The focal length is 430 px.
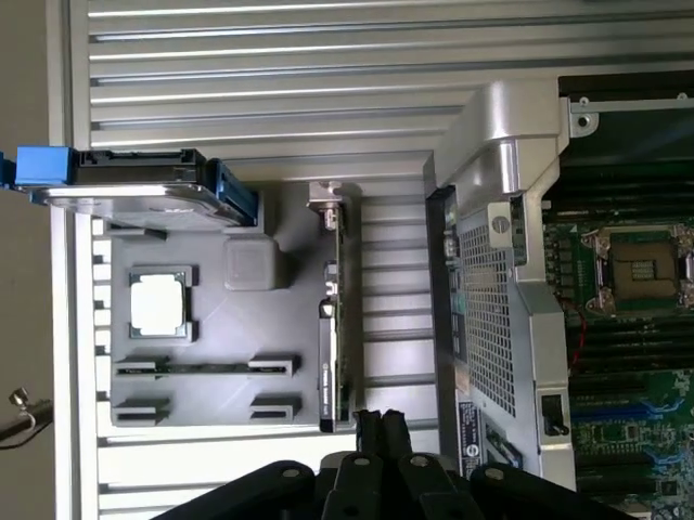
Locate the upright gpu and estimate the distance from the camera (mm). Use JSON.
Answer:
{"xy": [339, 326], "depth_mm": 300}

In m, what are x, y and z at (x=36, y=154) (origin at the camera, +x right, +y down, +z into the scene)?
(-0.161, -0.058, 0.219)

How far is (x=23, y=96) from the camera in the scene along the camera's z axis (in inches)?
16.30

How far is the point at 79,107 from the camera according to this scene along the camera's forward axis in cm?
38.4

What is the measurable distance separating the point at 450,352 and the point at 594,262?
0.144 m

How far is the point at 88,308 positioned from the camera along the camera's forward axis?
1.234 feet

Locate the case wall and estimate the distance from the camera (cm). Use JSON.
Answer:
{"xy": [484, 347], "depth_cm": 28.1}

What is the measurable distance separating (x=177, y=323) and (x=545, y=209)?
0.322 m

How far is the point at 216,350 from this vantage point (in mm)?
366

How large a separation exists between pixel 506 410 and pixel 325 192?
165mm

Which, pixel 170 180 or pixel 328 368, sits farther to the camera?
pixel 328 368

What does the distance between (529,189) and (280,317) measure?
228 millimetres

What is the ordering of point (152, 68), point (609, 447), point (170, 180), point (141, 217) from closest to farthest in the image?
point (170, 180), point (141, 217), point (609, 447), point (152, 68)

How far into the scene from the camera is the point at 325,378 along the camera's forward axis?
0.966 feet

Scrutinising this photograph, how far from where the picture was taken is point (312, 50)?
1.270 feet

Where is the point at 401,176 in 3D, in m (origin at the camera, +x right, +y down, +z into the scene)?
(0.050, -0.080, 0.381)

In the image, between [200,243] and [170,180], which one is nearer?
[170,180]

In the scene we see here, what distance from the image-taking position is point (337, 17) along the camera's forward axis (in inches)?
15.31

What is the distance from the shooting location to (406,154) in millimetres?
382
